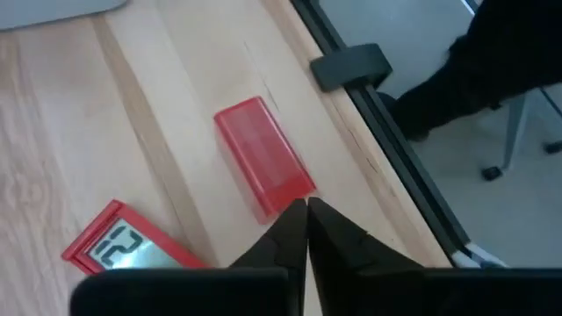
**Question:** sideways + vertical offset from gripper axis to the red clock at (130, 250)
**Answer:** left by 8.8 centimetres, down by 3.6 centimetres

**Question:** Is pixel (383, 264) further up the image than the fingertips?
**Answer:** no

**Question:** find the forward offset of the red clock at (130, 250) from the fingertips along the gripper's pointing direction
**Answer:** roughly 2.2 centimetres

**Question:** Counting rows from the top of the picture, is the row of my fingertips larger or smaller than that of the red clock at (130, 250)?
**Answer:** smaller

